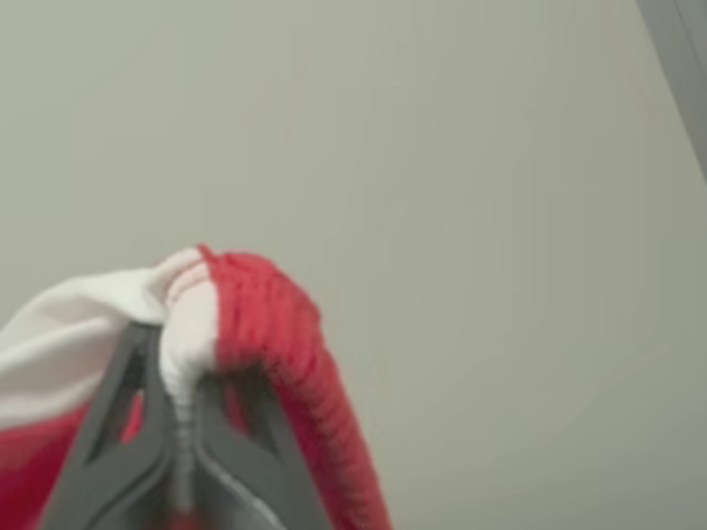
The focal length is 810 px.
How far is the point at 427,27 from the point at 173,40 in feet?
0.675

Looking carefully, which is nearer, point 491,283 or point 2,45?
point 491,283

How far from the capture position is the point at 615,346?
23.63 inches

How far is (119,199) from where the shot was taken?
0.718 m

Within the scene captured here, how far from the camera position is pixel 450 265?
2.047 feet

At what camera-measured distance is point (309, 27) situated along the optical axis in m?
0.600

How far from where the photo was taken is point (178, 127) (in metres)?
0.670

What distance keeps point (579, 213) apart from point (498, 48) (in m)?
0.121

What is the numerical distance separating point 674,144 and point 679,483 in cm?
23.8

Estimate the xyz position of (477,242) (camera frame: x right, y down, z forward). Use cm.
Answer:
(8.4, -1.6, 61.1)

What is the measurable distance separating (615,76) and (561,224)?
101mm

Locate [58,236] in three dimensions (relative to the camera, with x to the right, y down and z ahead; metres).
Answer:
(-0.288, -0.028, 0.761)

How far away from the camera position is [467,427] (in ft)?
2.179

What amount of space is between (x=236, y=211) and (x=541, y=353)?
25.8 centimetres

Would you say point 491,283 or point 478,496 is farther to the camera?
point 478,496

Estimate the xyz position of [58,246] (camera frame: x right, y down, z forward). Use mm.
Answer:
(-290, -19, 766)

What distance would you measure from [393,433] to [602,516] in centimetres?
16.1

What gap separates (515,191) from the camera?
0.589m

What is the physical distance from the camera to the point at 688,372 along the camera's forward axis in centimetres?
58.8

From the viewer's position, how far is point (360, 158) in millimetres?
622
